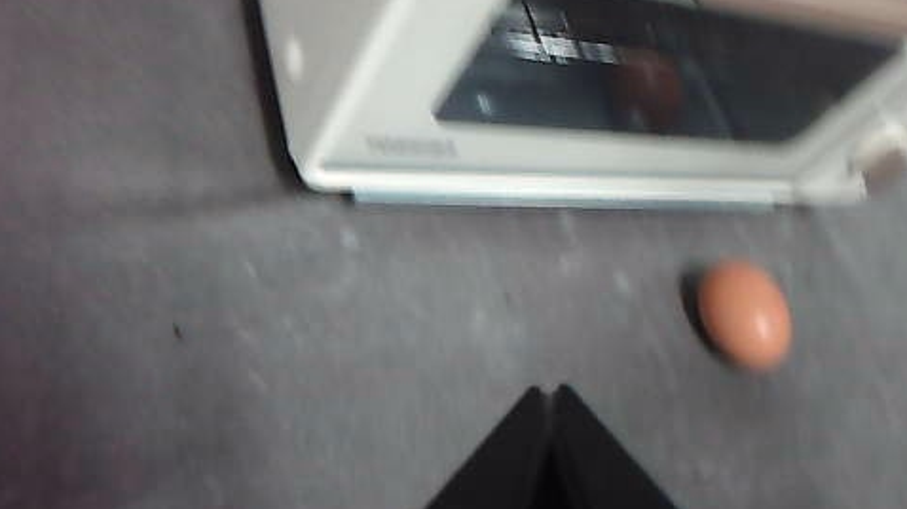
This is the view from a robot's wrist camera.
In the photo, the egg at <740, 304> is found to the right of the gripper.
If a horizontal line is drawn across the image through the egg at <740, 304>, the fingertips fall below it.
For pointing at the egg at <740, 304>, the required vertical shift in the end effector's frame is down.
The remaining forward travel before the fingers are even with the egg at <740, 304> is 29.7 centimetres.
